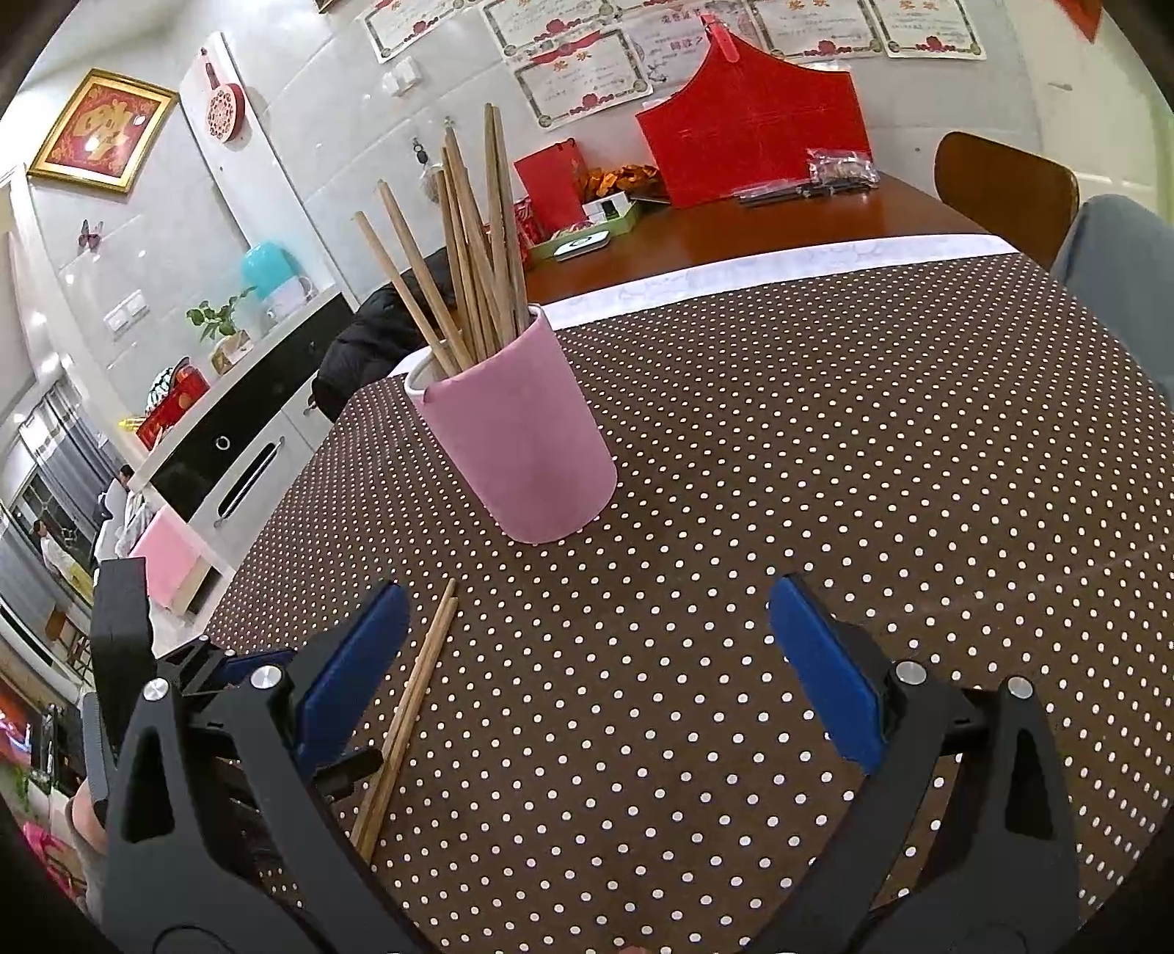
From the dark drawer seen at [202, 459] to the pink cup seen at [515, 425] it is 111.7 cm.
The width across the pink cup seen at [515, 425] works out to 7.5 cm.
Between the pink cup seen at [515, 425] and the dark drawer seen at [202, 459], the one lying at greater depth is the dark drawer.
